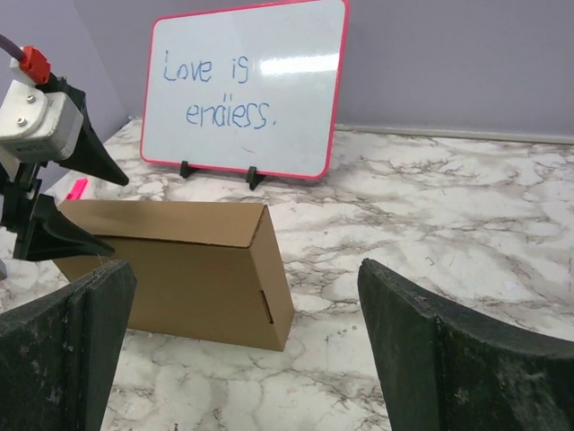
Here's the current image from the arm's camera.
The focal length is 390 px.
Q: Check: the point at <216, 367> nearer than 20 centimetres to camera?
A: Nope
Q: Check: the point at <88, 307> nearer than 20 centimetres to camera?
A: Yep
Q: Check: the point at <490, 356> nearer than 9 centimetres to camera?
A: Yep
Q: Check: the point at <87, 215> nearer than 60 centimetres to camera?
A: Yep
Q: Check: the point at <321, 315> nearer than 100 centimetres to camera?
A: Yep
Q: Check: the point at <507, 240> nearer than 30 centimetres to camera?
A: Nope
